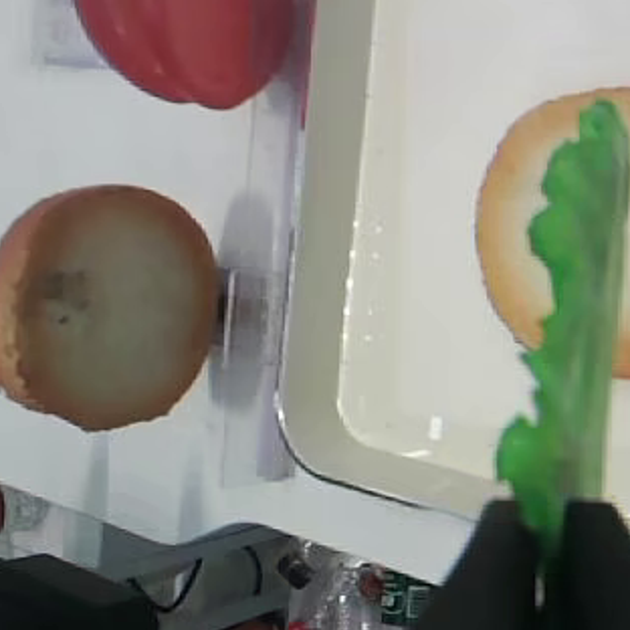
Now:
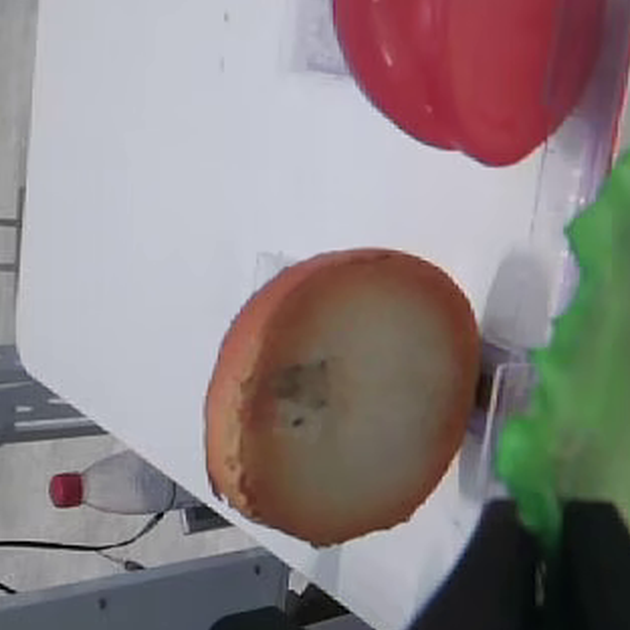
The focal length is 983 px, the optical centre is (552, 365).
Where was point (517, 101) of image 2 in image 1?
[227, 59]
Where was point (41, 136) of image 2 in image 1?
out of view
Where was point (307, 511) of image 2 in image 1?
[77, 396]
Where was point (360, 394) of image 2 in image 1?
[116, 302]
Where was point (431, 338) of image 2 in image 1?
[174, 260]
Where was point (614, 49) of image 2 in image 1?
[303, 28]
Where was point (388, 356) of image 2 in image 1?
[138, 272]
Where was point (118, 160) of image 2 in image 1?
out of view
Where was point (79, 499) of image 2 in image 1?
out of view
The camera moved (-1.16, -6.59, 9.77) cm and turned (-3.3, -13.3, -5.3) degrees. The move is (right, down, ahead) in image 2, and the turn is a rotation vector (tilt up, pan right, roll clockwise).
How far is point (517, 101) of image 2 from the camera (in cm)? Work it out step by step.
Match in image 1: (227, 59)
Lens distortion: small
With the camera's turn undone = (227, 59) rotated by (3.3, 13.3, 5.3) degrees = (493, -7)
Parallax in y = -7 - 101 = -108 px
Pixels from centre = -7 - 365 = -372 px
Depth = (focal length · move down - pixels from centre · move ahead) / parallax = (983 · (-6.59) - (-372) · 9.77) / (-108) = (-6477.97 - (-3634.44)) / (-108) = -2843.53 / (-108) = 26.3 cm
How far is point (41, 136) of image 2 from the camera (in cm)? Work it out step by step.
Match in image 1: out of view, so can't triangulate
Estimated depth ≈ 57.9 cm
